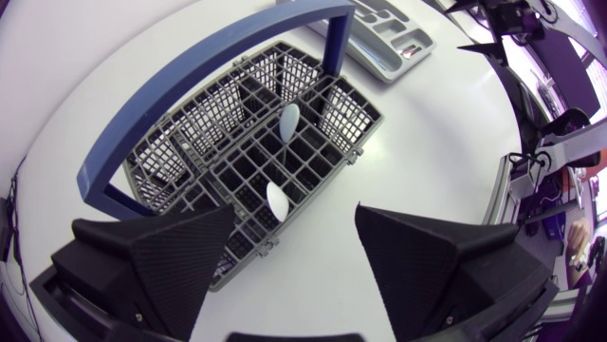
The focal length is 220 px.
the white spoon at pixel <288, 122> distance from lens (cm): 16
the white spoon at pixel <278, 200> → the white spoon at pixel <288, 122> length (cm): 6
